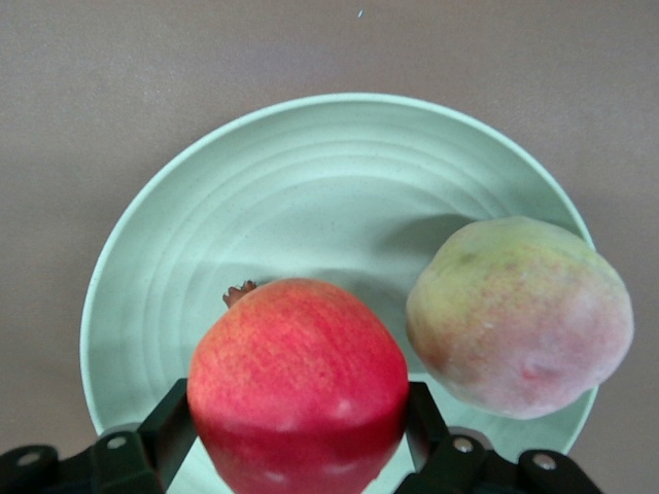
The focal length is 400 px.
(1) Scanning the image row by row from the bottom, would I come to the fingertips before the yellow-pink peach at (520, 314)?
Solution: yes
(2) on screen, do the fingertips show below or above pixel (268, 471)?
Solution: above
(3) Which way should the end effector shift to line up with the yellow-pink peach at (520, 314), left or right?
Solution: right
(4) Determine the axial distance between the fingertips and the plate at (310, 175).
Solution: 1.9 cm
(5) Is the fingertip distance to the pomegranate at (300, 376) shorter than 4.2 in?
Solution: yes
